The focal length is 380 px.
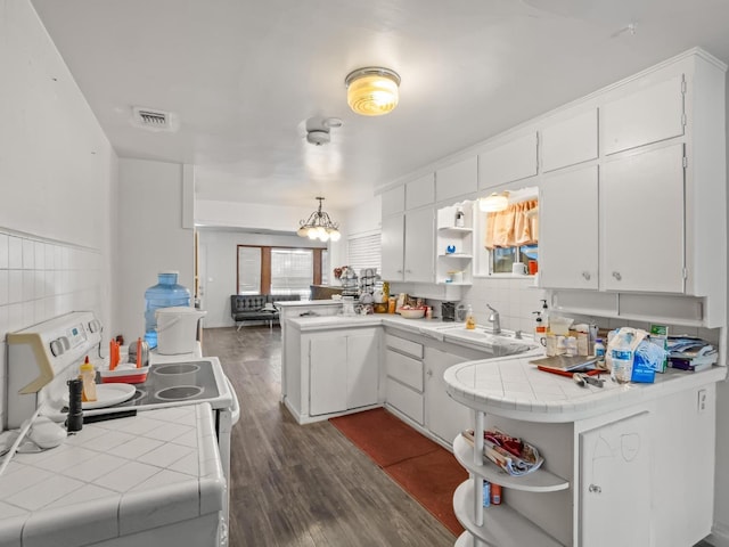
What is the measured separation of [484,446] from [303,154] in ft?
8.92

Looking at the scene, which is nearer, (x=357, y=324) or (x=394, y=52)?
(x=394, y=52)

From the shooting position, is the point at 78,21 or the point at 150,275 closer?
the point at 78,21

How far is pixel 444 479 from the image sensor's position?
2.50 meters

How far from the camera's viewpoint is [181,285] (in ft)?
11.2

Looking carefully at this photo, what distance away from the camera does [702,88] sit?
70.7 inches

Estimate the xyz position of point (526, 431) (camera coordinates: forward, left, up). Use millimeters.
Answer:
(1627, -699, -679)

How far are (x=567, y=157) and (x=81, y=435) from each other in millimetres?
2646

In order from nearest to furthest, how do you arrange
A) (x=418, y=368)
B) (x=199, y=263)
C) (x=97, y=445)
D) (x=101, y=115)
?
(x=97, y=445) < (x=101, y=115) < (x=418, y=368) < (x=199, y=263)

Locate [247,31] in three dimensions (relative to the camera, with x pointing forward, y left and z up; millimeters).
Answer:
(1631, 504, 1044)

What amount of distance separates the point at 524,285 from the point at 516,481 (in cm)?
180

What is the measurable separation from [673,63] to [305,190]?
383 cm

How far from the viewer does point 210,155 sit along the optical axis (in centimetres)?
335

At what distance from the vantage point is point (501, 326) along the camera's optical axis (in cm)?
312

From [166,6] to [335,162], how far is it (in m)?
2.20

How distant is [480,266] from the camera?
3486 mm

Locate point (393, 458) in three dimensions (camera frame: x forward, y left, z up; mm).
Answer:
(2764, -212, -1353)

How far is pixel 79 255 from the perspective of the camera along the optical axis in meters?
2.12

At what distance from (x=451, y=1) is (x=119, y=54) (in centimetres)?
154

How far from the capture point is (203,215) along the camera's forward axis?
5539mm

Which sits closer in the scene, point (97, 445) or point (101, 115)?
point (97, 445)

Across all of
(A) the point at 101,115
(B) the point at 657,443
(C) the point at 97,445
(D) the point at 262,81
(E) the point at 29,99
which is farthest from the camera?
(A) the point at 101,115

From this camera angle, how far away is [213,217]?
5.58 metres
